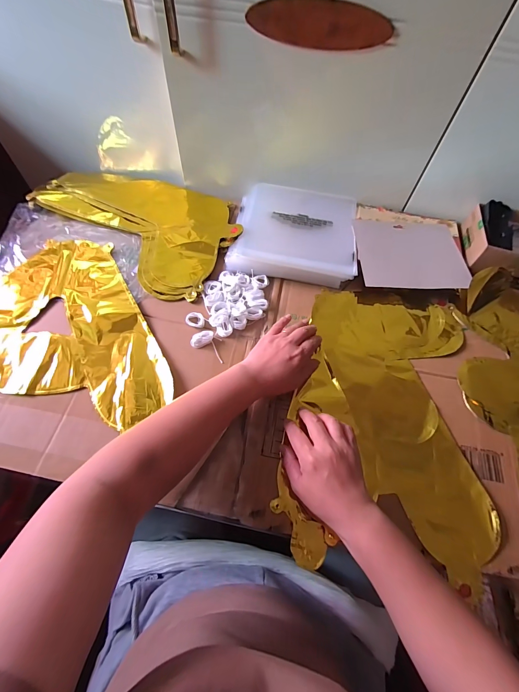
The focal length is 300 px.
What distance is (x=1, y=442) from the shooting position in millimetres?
395

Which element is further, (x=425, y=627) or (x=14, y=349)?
(x=14, y=349)

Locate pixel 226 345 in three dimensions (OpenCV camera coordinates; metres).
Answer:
(-0.051, 0.000, 0.477)

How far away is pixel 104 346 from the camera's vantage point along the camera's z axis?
462 millimetres

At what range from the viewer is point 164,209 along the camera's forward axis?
665mm

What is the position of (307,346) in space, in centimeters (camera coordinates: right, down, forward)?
(6.8, 0.1, 42.8)

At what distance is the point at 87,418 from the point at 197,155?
0.522 meters

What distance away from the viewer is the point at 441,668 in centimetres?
27.9

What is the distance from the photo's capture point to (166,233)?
1.909 ft

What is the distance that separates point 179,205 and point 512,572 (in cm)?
82.2

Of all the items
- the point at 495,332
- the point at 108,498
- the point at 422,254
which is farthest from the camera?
the point at 422,254

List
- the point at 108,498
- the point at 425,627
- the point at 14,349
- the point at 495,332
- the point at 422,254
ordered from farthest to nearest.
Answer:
the point at 422,254 → the point at 495,332 → the point at 14,349 → the point at 425,627 → the point at 108,498

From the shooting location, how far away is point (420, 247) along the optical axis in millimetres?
576

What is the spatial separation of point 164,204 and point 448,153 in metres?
0.566

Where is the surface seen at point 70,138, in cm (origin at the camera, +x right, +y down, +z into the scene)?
(-45.5, -50.0, 73.1)

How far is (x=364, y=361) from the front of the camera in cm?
47.5

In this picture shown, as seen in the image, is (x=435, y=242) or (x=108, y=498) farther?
(x=435, y=242)

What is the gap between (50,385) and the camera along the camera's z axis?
432mm

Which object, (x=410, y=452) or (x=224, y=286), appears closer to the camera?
(x=410, y=452)

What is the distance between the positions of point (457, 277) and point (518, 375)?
0.189m

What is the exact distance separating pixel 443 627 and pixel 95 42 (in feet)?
3.603

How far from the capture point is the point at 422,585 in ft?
0.972

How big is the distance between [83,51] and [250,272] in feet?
2.040
